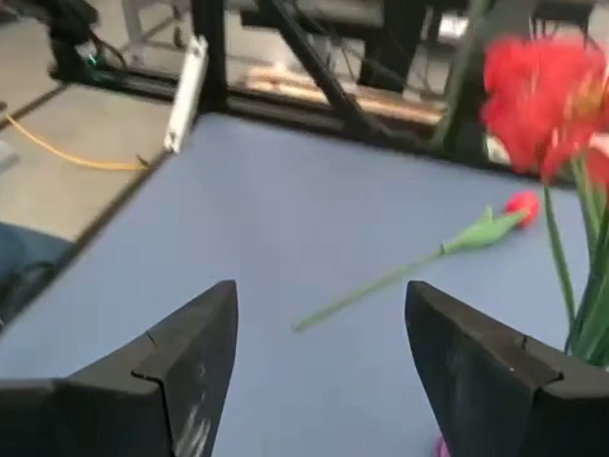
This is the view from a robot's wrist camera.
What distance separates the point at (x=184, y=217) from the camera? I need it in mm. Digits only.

434

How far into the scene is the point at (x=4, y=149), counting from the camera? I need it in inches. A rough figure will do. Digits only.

27

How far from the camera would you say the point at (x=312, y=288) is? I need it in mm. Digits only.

383

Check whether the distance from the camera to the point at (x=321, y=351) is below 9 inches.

No

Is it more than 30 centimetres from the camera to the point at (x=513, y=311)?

Yes

